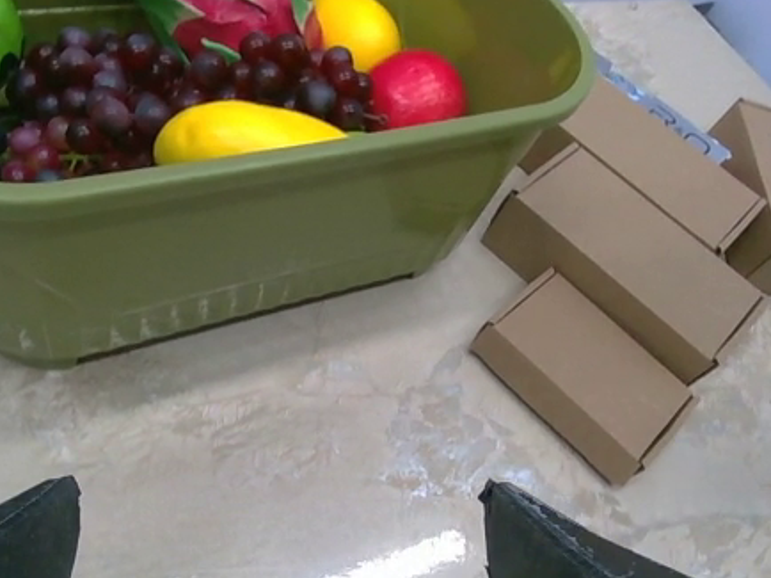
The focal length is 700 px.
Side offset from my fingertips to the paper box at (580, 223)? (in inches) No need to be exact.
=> For the paper box at (580, 223): 8 inches to the right.
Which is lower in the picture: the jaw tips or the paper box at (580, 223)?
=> In the picture, the jaw tips appear lower than the paper box at (580, 223).
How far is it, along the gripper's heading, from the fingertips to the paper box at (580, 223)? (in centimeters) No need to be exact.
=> 33 centimeters or so.
